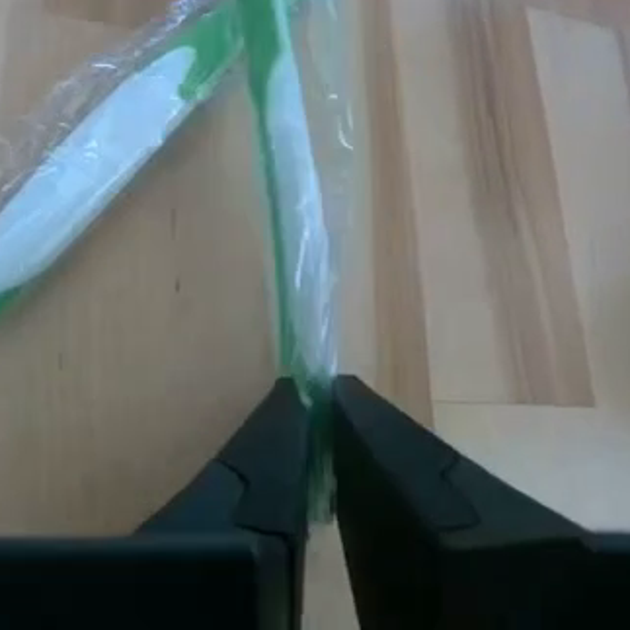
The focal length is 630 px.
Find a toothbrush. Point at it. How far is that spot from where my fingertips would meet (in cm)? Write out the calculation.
Where the fingertips would meet: at (322, 395), depth ≈ 11.0 cm
Toothbrush: at (88, 168), depth ≈ 11.2 cm
Ahead = object depth - fingertip depth = 11.2 - 11.0 = 0.2 cm
Right of the fingertips ≈ -4.1 cm
Down from the fingertips ≈ -4.0 cm
Distance = √(ahead² + right² + down²) = √(0.2² + (-4.1)² + (-4.0)²) = 5.7 cm
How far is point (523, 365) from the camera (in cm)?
14.0
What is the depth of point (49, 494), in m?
0.100
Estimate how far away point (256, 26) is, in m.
0.132
